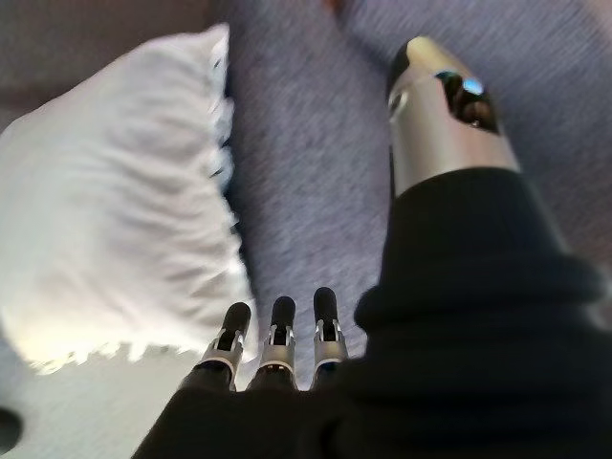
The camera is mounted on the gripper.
Estimate the distance from the camera to the surface at (320, 137). (in inches) -> approximately 14.5 inches
How far back from the lens is the surface at (54, 397) (inches)? -> approximately 15.8 inches
How far into the scene is the surface at (24, 261), counting from the camera (inches)? -> approximately 12.5 inches
Please verify whether the lens is less than 20 inches from the surface at (122, 62). -> yes
How far from the camera would you say the surface at (142, 85) is (inches)? -> approximately 11.9 inches
What is the depth value of the surface at (52, 229) (inches)? -> approximately 11.4 inches
what is distance of the surface at (71, 242) to the camera
(in inches) -> approximately 10.9 inches
